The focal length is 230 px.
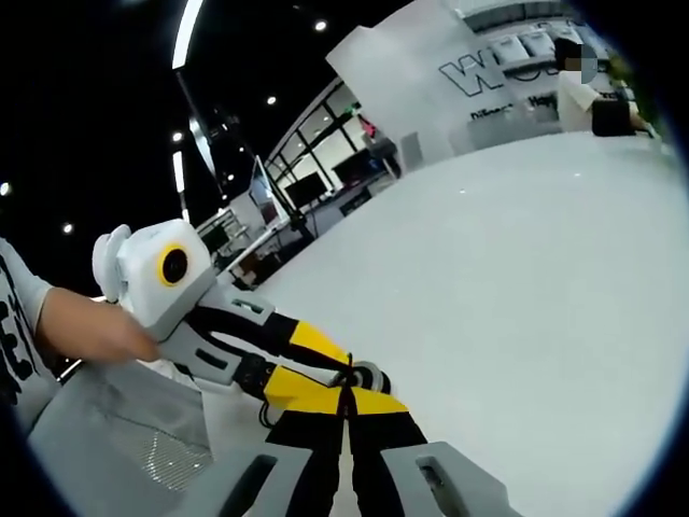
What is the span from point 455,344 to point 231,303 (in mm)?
169

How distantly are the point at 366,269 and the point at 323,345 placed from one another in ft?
0.664

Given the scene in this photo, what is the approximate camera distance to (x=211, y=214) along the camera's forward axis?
159.07 inches

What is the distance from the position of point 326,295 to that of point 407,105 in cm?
245.1

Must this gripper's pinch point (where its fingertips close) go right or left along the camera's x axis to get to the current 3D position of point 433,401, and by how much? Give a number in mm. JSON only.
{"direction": "right", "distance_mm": 49}

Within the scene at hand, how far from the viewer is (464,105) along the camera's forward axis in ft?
5.079

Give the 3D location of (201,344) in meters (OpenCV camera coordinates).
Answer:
(-0.097, 0.047, 0.126)

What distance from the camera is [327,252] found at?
0.539 meters

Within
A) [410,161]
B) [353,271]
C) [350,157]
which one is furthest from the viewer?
[350,157]

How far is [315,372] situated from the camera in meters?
0.197

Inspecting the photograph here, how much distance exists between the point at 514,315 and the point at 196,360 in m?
0.220

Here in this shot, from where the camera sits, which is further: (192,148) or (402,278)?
(192,148)

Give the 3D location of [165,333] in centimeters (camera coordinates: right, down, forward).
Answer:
(-12.2, 3.9, 11.4)

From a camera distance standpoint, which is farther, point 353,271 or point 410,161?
point 410,161

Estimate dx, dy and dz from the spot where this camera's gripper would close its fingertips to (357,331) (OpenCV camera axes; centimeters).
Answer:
(0.7, -0.6, 9.5)

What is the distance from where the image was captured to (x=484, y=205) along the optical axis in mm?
308

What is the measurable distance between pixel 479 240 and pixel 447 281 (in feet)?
0.262

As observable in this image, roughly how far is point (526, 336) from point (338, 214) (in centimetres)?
201.7

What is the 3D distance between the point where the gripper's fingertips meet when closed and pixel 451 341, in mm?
77

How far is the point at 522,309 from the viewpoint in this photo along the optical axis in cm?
12.9

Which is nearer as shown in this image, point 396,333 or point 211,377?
point 211,377

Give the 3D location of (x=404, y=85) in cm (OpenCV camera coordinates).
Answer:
(60.4, -197.4, 171.3)

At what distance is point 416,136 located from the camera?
1618 millimetres

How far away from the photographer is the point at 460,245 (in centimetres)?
25.2

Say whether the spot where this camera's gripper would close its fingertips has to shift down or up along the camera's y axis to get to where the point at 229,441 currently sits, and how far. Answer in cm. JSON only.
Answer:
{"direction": "down", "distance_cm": 10.1}

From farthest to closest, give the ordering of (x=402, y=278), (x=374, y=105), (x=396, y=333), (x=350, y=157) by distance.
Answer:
(x=350, y=157), (x=374, y=105), (x=402, y=278), (x=396, y=333)

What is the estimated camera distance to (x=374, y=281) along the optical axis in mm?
292
